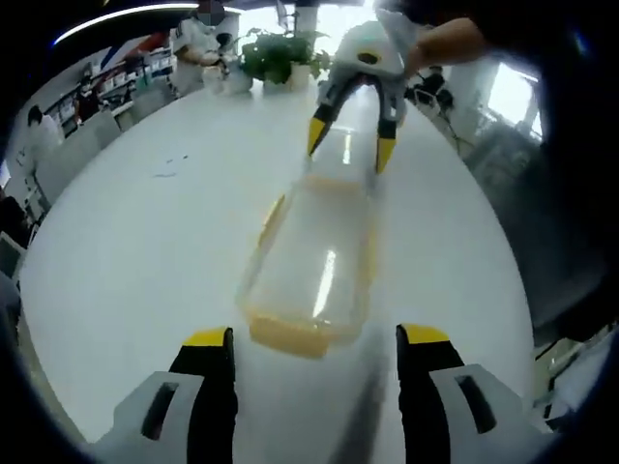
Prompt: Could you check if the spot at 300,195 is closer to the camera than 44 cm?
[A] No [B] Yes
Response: B

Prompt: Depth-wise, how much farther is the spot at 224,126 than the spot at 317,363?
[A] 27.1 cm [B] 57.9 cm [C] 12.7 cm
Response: A

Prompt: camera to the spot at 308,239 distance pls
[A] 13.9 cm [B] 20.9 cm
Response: B

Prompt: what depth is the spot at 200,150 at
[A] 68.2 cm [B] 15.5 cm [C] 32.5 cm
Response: C

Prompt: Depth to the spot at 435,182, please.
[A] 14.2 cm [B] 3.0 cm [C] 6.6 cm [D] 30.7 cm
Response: D

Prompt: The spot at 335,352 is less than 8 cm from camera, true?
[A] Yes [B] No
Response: B

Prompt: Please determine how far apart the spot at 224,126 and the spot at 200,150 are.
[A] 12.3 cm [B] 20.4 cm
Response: A

